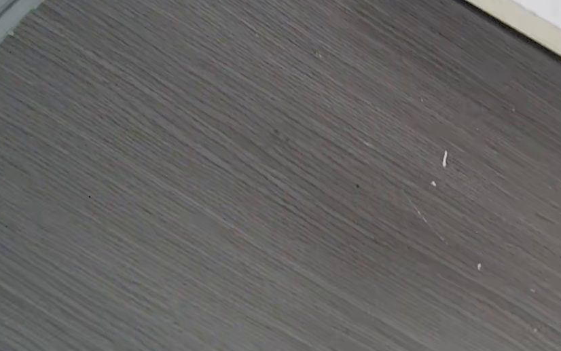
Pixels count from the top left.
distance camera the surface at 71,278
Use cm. Approximately 26.2 cm.
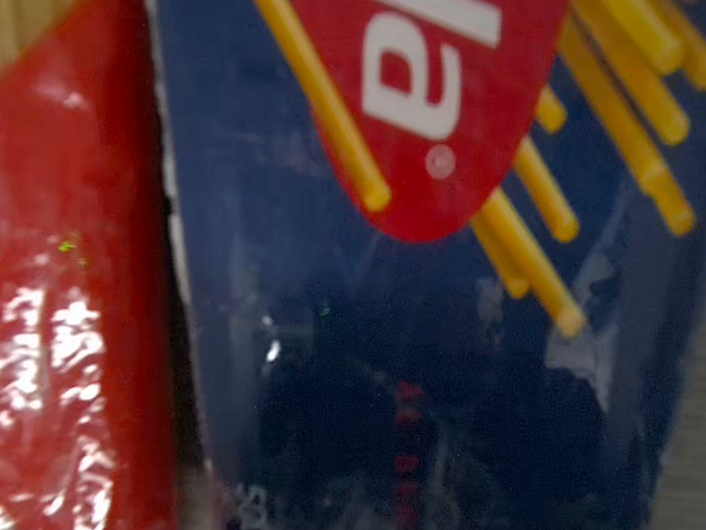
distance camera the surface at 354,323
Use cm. Approximately 6.8 cm.
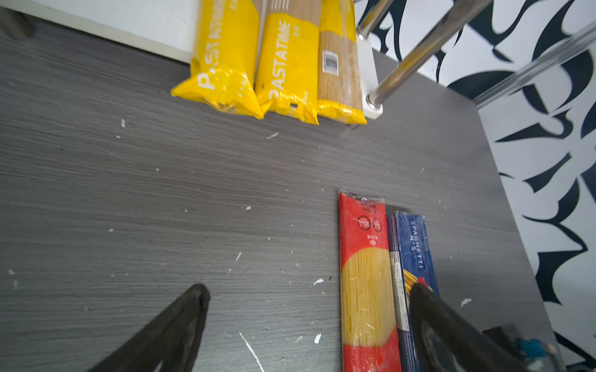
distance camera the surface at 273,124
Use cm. Approximately 34.4 cm.
